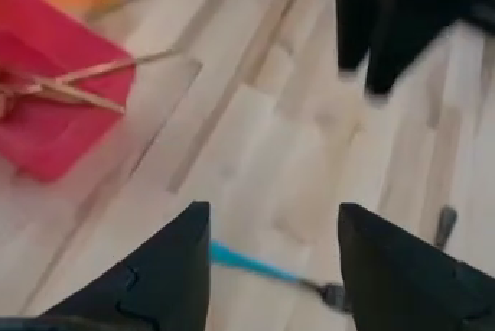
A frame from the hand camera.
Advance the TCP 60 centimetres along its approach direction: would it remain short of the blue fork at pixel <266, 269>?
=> no
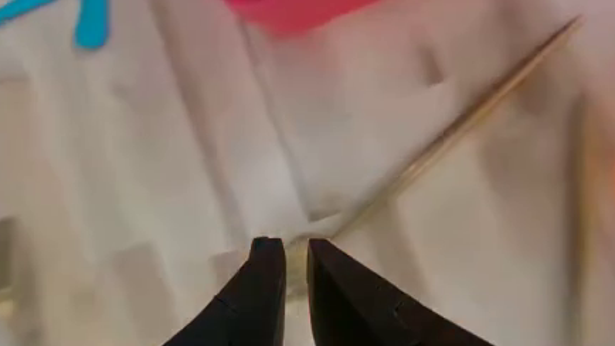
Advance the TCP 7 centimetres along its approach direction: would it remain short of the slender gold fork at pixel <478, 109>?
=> yes
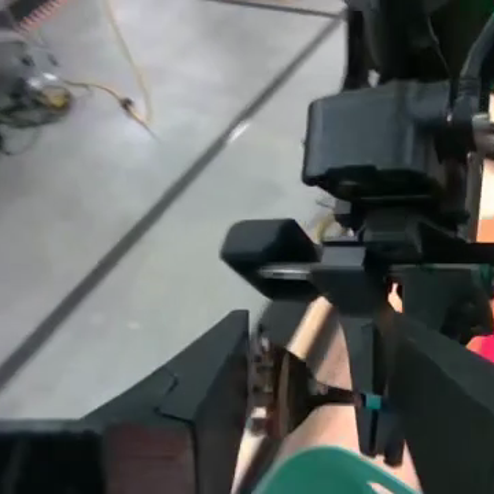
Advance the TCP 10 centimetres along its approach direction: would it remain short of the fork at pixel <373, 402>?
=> no
